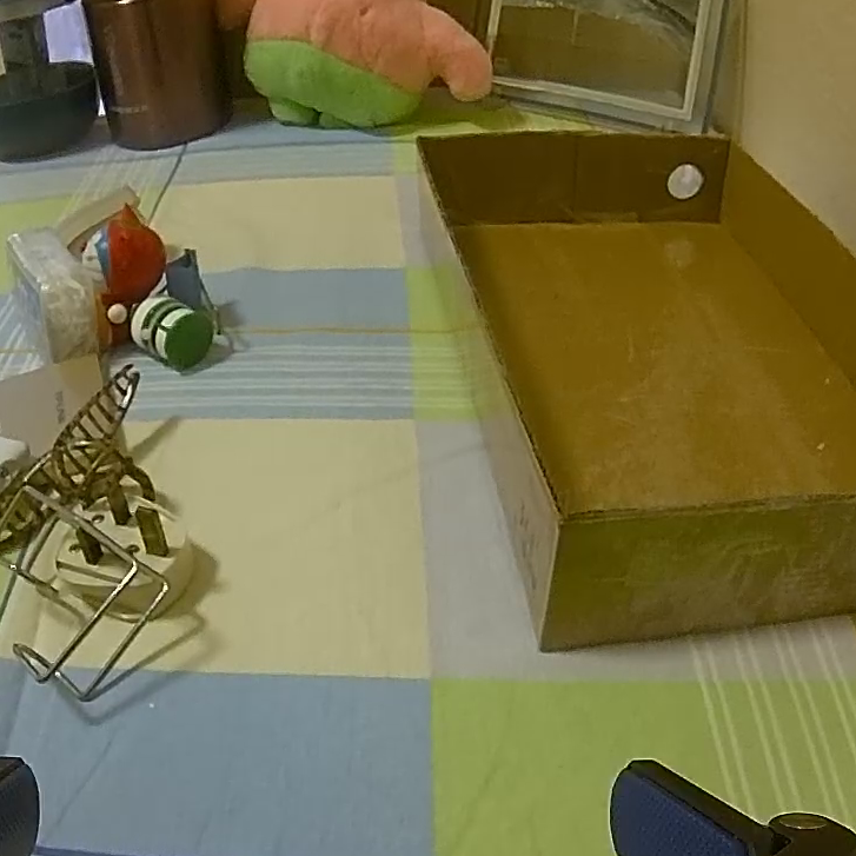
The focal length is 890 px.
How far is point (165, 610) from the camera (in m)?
0.334
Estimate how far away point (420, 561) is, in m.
0.342
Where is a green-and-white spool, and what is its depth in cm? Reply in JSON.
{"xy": [166, 327], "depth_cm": 42.6}
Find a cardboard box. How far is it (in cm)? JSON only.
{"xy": [723, 435], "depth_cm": 37.8}
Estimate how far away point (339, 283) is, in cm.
49.4
